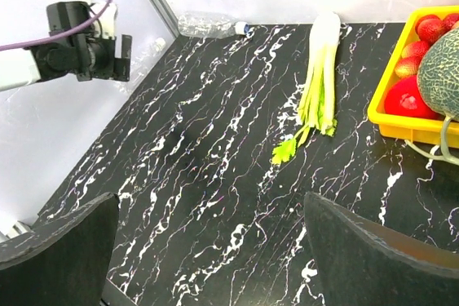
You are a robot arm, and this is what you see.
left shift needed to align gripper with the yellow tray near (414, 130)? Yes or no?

No

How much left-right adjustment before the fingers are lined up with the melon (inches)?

10.2 to the right

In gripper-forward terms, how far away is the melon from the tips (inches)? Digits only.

8.6

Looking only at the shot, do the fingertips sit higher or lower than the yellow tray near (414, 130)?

Lower

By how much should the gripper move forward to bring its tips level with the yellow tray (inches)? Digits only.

9.5

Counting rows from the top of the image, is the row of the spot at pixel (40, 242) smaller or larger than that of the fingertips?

Larger

